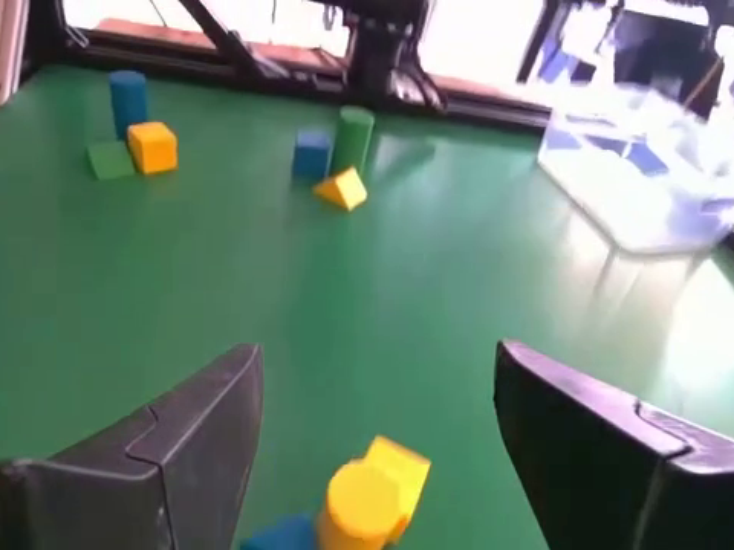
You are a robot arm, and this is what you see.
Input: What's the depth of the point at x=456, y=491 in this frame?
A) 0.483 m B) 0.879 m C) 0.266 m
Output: C)
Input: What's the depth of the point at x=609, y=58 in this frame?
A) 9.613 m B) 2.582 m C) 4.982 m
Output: B)
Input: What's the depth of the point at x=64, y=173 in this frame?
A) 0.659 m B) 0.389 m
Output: B)
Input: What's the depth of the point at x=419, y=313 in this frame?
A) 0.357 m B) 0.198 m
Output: A)
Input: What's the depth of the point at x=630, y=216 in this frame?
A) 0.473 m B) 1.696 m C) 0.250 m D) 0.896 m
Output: A)
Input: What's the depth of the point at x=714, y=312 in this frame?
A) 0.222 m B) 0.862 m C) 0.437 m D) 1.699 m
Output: C)
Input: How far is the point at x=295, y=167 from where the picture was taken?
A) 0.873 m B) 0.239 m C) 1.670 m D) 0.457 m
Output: D)
